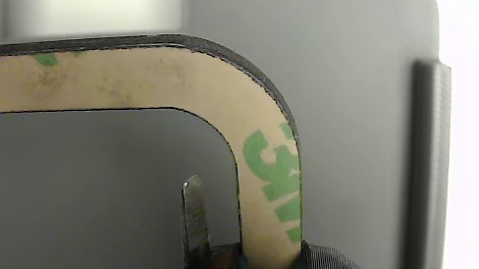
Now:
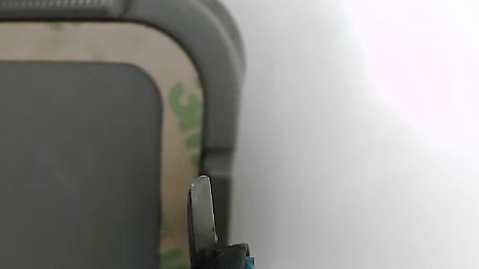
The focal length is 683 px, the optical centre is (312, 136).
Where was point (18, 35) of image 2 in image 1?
out of view
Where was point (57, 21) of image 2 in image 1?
out of view
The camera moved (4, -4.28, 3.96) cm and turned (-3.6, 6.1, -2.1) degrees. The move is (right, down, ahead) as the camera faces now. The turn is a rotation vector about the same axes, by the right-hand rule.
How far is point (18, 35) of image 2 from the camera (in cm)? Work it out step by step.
In image 1: out of view, so can't triangulate
Depth by eye ≈ 16.6 cm
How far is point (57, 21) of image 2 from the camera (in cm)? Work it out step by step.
In image 1: out of view, so can't triangulate
Depth by eye ≈ 16.8 cm
